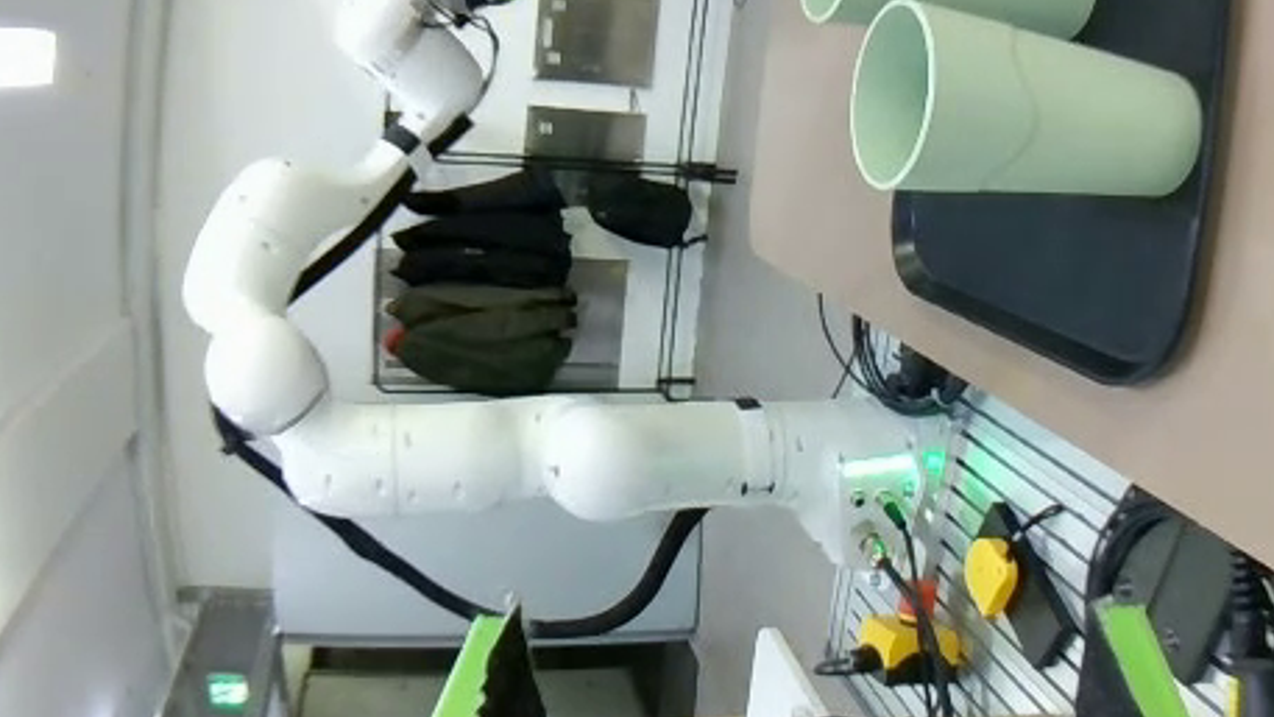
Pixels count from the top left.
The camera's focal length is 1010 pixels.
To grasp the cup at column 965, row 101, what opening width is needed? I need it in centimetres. 7 cm
